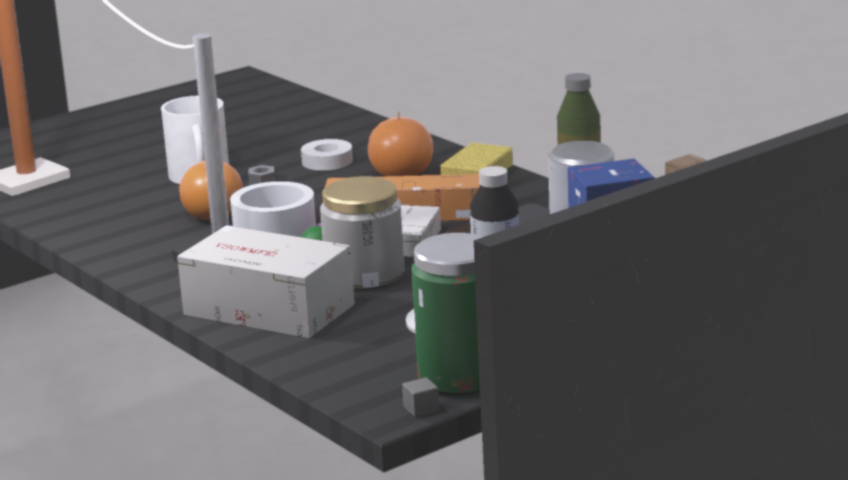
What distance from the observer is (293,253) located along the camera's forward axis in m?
2.03

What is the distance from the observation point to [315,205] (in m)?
2.35

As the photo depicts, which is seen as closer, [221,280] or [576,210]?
[576,210]

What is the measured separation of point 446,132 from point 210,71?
296.5 cm

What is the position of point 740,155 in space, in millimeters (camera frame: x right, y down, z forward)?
(279, -75, 1698)

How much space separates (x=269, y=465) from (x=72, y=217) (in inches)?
45.32

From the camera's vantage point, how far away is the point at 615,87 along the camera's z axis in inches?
209.96

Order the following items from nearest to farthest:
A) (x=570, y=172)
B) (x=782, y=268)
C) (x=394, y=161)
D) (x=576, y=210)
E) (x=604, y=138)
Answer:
1. (x=576, y=210)
2. (x=782, y=268)
3. (x=570, y=172)
4. (x=394, y=161)
5. (x=604, y=138)

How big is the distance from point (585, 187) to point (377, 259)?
0.812 feet

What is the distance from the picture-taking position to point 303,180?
7.991 feet

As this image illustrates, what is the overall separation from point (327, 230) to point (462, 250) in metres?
0.30

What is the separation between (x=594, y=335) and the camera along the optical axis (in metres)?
1.63

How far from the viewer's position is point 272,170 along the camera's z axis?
7.958 feet

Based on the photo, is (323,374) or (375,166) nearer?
(323,374)

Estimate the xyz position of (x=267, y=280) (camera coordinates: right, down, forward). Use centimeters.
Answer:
(-16.2, 4.2, 199.2)

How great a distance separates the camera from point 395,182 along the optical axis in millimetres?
2293

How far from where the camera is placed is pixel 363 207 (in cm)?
206.3
